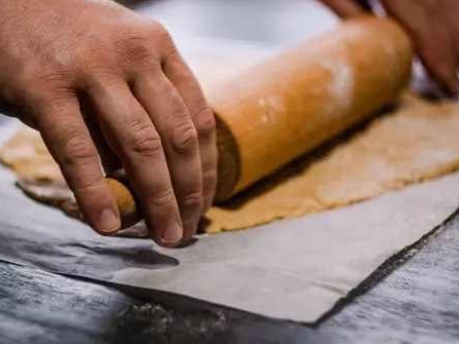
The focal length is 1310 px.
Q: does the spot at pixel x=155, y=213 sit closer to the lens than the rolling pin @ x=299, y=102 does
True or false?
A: true
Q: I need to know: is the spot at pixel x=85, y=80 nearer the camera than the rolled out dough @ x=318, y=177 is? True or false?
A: true
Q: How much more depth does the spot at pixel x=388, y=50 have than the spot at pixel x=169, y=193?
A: 218mm
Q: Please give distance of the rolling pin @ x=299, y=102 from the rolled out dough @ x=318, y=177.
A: 52mm
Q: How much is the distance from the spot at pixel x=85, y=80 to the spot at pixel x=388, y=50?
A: 309mm
